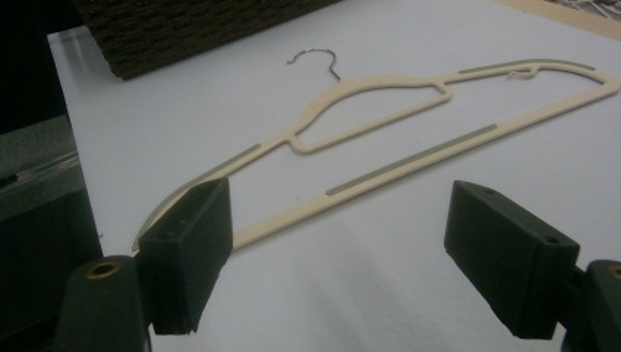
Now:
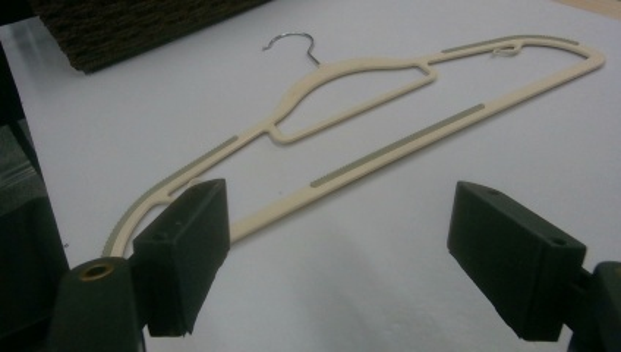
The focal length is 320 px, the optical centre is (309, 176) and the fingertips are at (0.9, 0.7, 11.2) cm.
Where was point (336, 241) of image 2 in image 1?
[346, 247]
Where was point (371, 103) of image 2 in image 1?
[387, 118]
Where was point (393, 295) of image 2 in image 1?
[398, 300]
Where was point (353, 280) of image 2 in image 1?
[360, 285]
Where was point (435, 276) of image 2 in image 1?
[439, 284]
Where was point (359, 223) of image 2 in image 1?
[370, 232]
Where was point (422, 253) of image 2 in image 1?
[428, 262]
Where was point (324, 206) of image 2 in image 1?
[337, 214]
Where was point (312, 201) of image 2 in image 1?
[326, 209]
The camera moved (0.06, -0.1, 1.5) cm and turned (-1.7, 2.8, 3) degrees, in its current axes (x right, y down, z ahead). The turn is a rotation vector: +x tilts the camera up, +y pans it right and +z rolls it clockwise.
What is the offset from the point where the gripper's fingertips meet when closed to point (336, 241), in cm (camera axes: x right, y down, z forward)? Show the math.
Match in image 1: (346, 247)
Lens distortion: small
With the camera's turn undone = (346, 247) rotated by (1.7, -2.8, -3) degrees = (333, 235)
Shift in y = 235 - 241 = -6 px, too small to triangulate
Estimated depth ≈ 19.1 cm
Right of the camera = (x - centre x) · depth / focal length = (336 - 309) · 19.1 / 320 = 1.6 cm
Down from the camera = (y - centre y) · depth / focal length = (241 - 176) · 19.1 / 320 = 3.9 cm
From the fingertips = (right, down, depth) - fingertips = (1.6, 3.9, 19.1) - (0.9, 0.7, 11.2) = (0.7, 3.2, 7.9) cm
If I closed now, would that point be between the fingertips? no
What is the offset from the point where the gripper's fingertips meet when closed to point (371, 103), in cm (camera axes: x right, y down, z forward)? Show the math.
Match in image 1: (387, 118)
Lens distortion: small
With the camera's turn undone = (387, 118) rotated by (1.7, -2.8, -3) degrees = (368, 105)
Shift in x = 368 - 371 = -3 px, too small to triangulate
Estimated depth ≈ 26.4 cm
Right of the camera = (x - centre x) · depth / focal length = (371 - 309) · 26.4 / 320 = 5.1 cm
Down from the camera = (y - centre y) · depth / focal length = (103 - 176) · 26.4 / 320 = -6.0 cm
From the fingertips = (right, down, depth) - fingertips = (5.1, -6.0, 26.4) - (0.9, 0.7, 11.2) = (4.2, -6.7, 15.2) cm
If I closed now, would that point be between the fingertips? no
